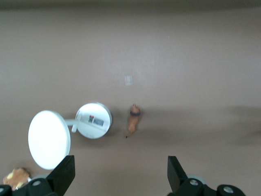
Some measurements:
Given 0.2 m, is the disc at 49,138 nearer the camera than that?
no
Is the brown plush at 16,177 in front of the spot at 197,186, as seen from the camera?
no
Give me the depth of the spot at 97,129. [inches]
20.7 in
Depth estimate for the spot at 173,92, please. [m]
0.536 m
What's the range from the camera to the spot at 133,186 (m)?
0.571 m
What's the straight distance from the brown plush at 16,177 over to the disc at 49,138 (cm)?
39.0 cm
